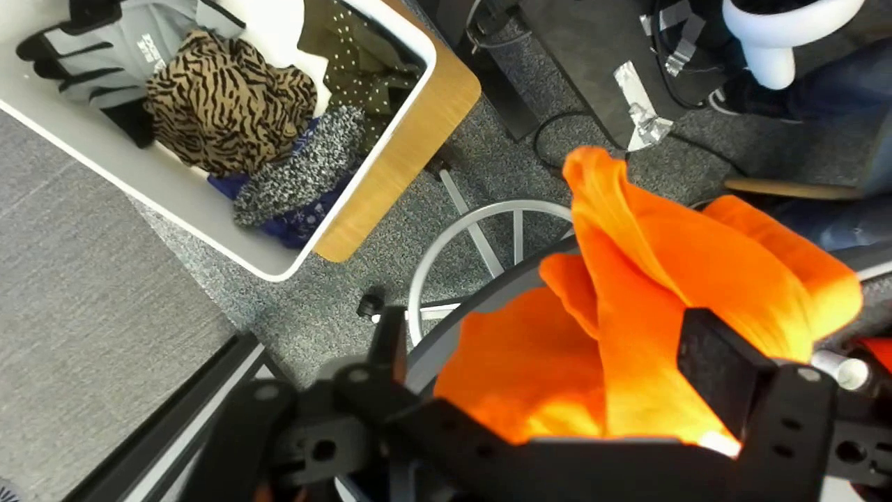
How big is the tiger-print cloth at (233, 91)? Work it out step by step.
Real size ≈ 16.4 cm
Edges: (195, 165), (256, 49)
Apparent size = √((256 − 195)² + (165 − 49)²) = 131 px
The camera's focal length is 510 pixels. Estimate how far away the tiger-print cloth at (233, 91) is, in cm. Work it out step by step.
Distance = focal length × real size ÷ apparent size = 510 × 16.4 ÷ 131 = 63.8 cm
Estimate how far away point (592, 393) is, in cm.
21.8
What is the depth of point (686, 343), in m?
0.157
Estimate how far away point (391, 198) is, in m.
0.673
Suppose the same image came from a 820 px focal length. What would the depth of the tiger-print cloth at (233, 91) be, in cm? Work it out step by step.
Distance = focal length × real size ÷ apparent size = 820 × 16.4 ÷ 131 = 102.7 cm
